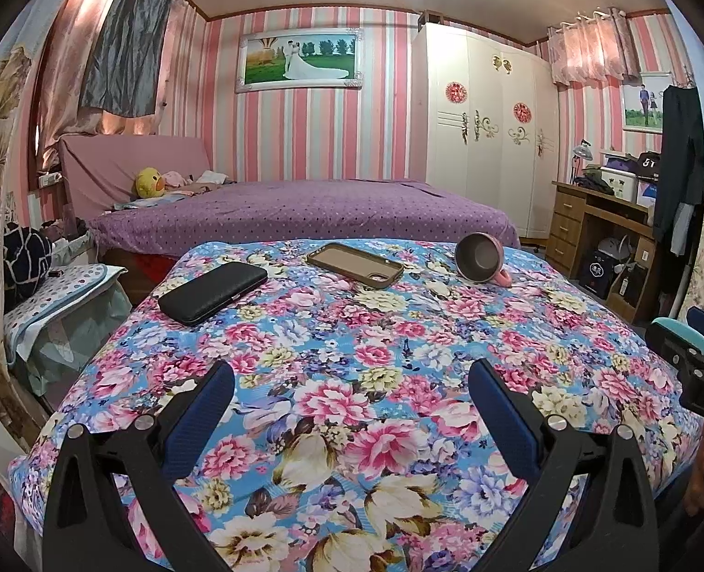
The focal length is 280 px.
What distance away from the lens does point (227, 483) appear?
136 mm

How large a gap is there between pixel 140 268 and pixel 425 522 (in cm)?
140.9

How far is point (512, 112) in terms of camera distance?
2078mm

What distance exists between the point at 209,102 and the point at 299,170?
53.40 inches

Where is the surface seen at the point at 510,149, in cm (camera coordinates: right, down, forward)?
(153.5, -131.5, 222.8)

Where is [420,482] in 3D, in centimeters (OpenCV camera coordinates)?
(4.3, 12.4, 14.5)

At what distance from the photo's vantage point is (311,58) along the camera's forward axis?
7.477 ft

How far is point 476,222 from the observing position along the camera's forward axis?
1.092 m

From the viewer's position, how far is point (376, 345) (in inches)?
11.20

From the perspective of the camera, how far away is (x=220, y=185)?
90.24 inches

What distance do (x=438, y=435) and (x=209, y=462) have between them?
6.29 inches

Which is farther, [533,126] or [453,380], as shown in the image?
[533,126]

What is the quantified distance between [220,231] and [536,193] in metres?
2.886

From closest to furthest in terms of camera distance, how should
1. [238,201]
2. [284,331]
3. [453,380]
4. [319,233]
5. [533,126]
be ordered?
[453,380] < [284,331] < [319,233] < [238,201] < [533,126]

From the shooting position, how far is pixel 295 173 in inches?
111.22

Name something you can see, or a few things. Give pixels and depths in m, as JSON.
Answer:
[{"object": "pink mug", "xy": [481, 259], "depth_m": 0.427}, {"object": "floral cloth", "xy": [350, 359], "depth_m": 0.262}, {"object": "black case", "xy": [212, 292], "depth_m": 0.339}, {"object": "brown phone case", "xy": [355, 264], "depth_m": 0.457}]

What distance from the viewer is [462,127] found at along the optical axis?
2149 mm

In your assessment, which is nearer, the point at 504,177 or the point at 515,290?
the point at 515,290
